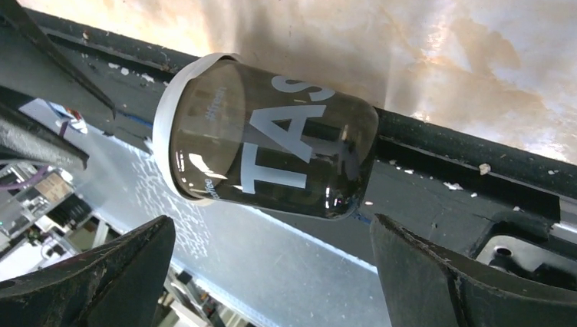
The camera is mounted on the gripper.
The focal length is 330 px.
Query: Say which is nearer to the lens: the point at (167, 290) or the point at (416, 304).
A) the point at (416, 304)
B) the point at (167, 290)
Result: A)
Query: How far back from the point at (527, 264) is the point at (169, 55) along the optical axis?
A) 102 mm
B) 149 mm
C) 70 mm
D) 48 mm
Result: C)
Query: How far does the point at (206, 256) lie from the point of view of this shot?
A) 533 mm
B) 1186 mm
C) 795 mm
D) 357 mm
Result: A)
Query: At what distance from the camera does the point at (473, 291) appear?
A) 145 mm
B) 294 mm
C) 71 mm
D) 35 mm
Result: C)
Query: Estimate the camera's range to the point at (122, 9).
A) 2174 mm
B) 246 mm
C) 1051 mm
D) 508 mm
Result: B)
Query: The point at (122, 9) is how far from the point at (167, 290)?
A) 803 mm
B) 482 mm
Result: A)
